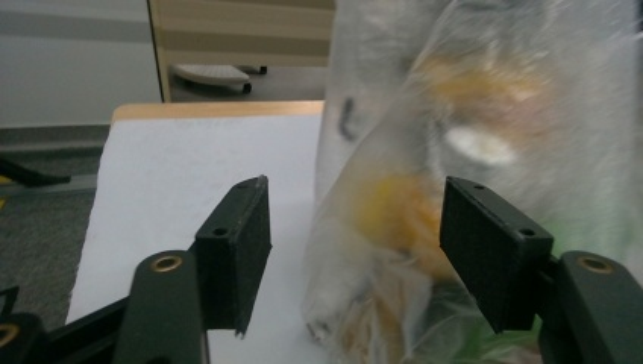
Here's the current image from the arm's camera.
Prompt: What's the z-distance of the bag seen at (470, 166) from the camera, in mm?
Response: 138 millimeters

